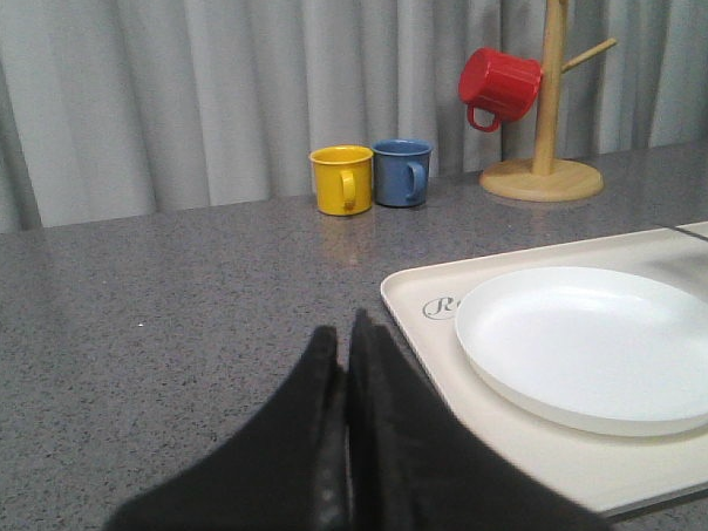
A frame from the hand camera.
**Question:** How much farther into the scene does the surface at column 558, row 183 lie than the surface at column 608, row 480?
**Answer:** Approx. 407 mm.

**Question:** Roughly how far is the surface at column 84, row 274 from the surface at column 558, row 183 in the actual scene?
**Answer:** Approx. 551 mm.

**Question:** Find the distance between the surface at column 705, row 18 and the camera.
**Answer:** Approx. 806 mm.

